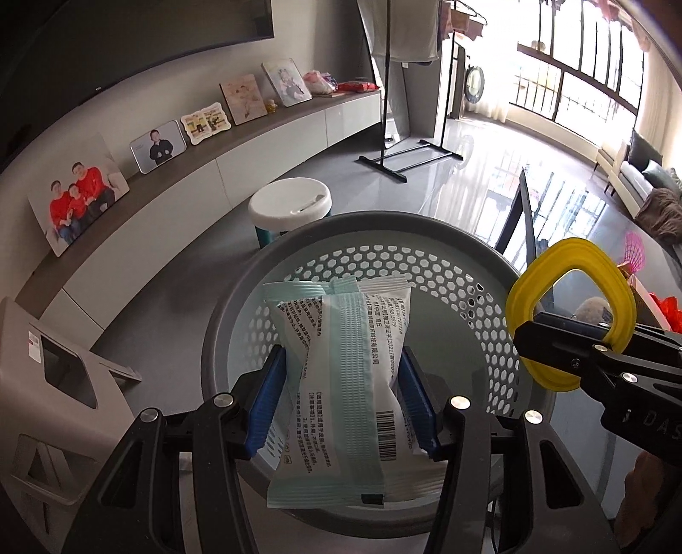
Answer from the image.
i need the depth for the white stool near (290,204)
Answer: roughly 723 millimeters
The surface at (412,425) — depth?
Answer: roughly 84 millimeters
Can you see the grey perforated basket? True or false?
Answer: true
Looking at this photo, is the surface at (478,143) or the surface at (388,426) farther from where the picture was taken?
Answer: the surface at (478,143)
